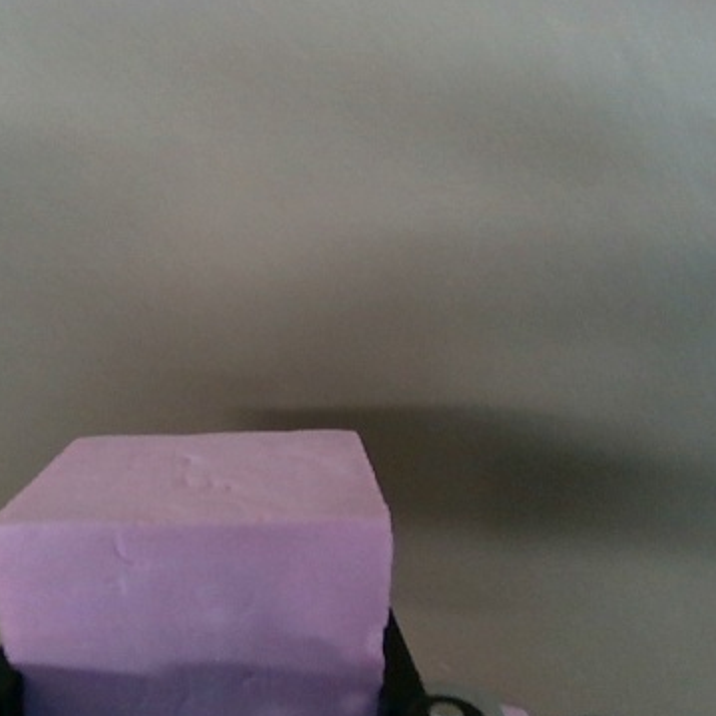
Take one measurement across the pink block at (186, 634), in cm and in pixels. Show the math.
Physical span ~ 5.8 cm
Opposite edges: (2, 637), (381, 632)
Span in pixels = sqrt((381 - 2)**2 + (637 - 632)**2) = 379 px
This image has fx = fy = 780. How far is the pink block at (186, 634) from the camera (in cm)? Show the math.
Distance from the camera = focal length * physical span / span in pixels = 780 * 5.8 / 379 = 11.9 cm
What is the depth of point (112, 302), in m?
0.22
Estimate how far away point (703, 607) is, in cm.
25.0
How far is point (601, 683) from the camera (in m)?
0.26
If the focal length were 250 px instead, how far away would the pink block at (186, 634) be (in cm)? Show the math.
Distance from the camera = focal length * physical span / span in pixels = 250 * 5.8 / 379 = 3.8 cm
